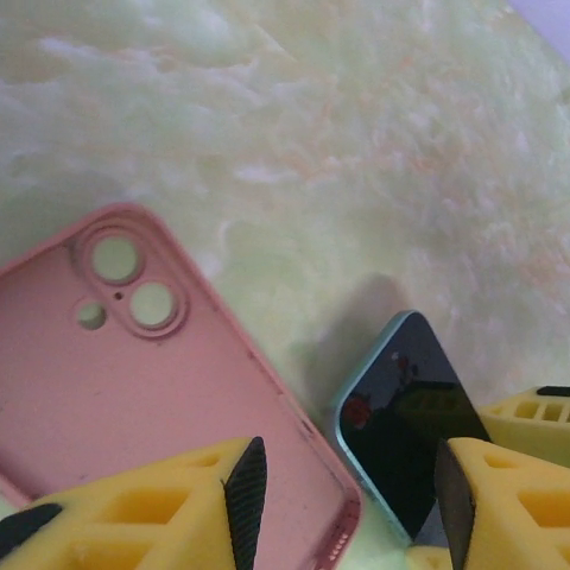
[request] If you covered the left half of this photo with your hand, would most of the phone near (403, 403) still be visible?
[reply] yes
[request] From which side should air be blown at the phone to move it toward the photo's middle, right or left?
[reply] right
